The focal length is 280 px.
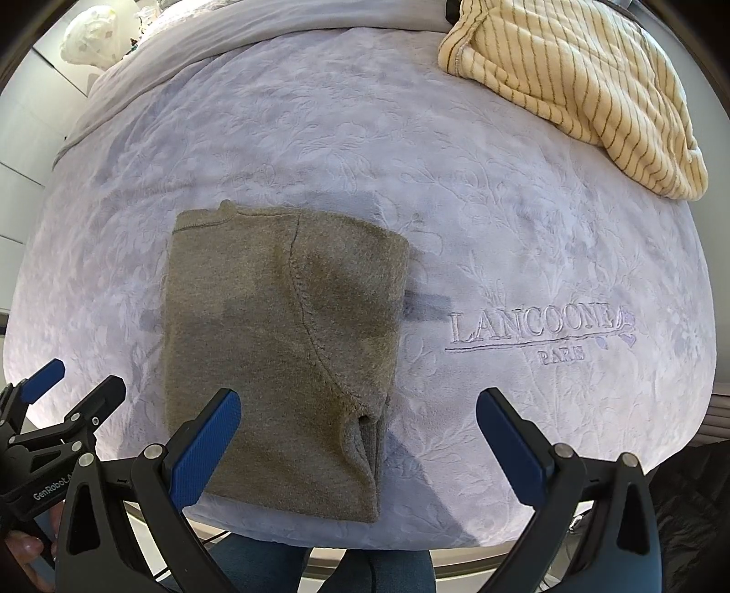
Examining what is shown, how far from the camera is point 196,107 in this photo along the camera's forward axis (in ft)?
1.15

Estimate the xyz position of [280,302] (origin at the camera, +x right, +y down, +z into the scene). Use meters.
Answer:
(-0.067, -0.008, 0.237)

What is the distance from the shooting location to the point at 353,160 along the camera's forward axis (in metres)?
0.29

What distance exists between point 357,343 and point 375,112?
0.30 m

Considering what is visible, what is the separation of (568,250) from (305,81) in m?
0.45

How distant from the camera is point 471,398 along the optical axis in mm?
219

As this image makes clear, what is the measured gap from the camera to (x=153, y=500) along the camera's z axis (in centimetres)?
4.3

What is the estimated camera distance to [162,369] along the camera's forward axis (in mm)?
270

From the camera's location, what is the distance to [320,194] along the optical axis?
11.19 inches

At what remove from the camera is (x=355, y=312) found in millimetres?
229

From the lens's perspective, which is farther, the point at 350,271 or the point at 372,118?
the point at 372,118

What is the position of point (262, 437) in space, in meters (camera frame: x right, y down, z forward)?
(-0.079, 0.104, 0.207)

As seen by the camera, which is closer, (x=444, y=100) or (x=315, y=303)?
(x=315, y=303)

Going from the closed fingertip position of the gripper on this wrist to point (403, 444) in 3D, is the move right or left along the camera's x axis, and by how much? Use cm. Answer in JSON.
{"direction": "right", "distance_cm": 3.7}

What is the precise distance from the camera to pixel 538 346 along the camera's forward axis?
225 millimetres

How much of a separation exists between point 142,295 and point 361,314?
300mm

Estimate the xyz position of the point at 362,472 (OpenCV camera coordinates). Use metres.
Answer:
(0.003, 0.126, 0.195)

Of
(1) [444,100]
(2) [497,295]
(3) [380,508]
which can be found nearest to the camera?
(3) [380,508]

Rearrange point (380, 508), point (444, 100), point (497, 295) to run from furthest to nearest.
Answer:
point (444, 100) → point (497, 295) → point (380, 508)

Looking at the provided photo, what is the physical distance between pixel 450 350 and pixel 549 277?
0.14 meters

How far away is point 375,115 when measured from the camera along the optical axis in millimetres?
301

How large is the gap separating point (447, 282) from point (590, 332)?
17.3cm

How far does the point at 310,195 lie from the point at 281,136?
11.7 centimetres

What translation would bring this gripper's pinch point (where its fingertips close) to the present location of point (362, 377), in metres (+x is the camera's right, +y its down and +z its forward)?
(0.002, 0.015, 0.085)

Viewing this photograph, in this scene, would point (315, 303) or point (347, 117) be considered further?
point (347, 117)

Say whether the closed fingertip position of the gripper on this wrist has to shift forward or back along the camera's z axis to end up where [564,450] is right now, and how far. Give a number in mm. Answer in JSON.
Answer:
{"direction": "back", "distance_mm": 70}

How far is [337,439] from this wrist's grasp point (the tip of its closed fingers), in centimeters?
9.9
